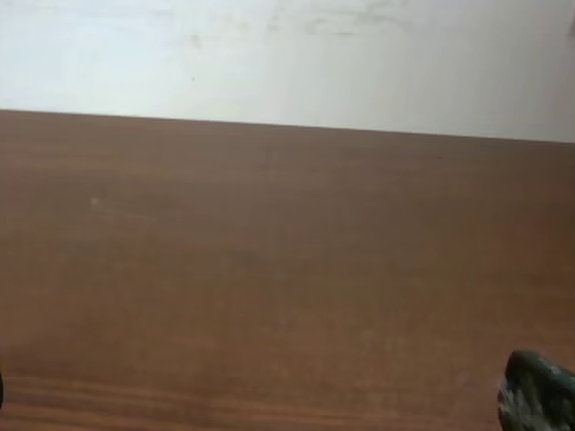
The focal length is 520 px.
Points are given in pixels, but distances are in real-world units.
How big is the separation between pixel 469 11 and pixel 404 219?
25.9 centimetres

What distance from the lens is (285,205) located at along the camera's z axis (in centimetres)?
47.1

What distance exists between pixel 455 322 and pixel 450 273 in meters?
0.055

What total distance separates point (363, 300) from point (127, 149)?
309 millimetres

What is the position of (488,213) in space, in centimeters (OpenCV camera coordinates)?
(18.5, -0.3, 48.6)

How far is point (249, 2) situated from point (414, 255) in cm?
32.3

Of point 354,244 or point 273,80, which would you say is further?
point 273,80

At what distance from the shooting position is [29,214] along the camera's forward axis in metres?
0.422

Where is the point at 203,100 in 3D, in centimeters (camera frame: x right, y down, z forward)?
(-10.0, -13.7, 60.3)

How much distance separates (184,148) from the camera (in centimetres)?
55.2

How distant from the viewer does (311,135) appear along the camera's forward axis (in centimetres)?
60.1

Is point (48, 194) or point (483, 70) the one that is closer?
point (48, 194)

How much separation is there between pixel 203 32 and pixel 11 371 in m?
0.405

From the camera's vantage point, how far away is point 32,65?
0.573 metres

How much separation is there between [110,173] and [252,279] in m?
0.207

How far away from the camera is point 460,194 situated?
0.515m

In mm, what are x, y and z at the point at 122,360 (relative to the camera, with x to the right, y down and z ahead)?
(-98, 86, 305)

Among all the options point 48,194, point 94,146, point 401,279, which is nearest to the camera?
point 401,279

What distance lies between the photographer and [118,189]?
469mm

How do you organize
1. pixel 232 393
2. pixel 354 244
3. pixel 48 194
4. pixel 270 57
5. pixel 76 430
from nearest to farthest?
pixel 76 430
pixel 232 393
pixel 354 244
pixel 48 194
pixel 270 57

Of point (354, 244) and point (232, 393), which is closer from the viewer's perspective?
point (232, 393)

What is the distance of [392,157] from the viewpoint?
0.568 metres

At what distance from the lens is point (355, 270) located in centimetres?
39.8
